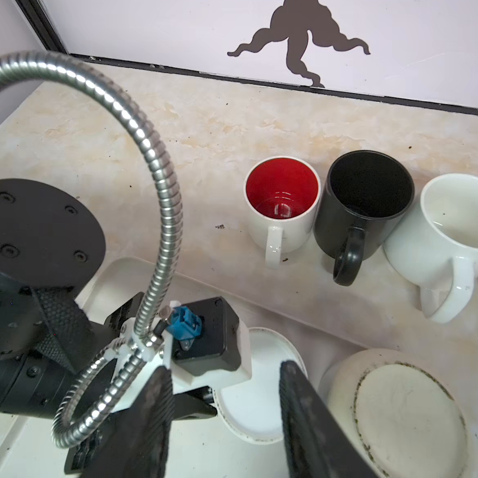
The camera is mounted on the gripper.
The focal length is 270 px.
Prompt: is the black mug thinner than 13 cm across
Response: Yes

